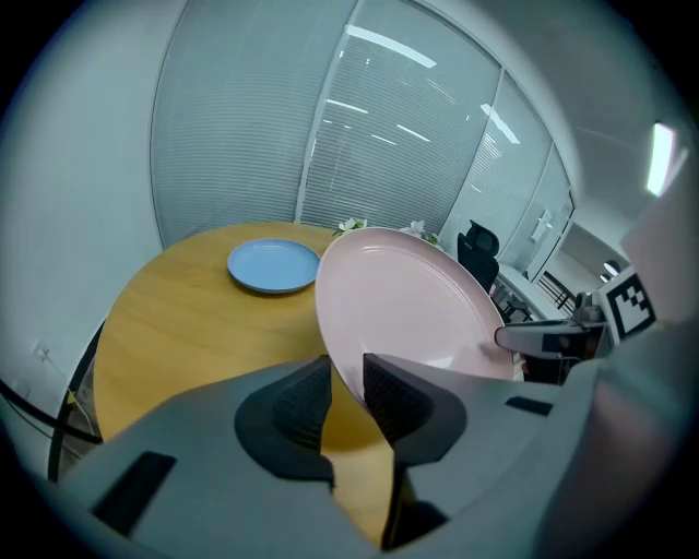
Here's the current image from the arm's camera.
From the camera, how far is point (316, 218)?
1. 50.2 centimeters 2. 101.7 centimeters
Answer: 2. 101.7 centimeters
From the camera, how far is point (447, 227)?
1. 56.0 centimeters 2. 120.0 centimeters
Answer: 2. 120.0 centimeters
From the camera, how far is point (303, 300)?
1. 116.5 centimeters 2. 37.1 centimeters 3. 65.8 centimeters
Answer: 2. 37.1 centimeters
